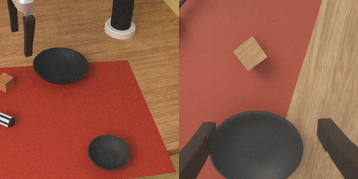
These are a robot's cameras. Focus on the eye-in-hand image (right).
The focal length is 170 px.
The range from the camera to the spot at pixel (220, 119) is 10 in.
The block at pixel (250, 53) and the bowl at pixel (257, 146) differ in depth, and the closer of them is the block.
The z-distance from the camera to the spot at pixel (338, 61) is 9 in.
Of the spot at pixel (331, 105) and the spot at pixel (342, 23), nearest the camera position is the spot at pixel (342, 23).
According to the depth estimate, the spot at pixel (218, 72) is 9 in from the camera.
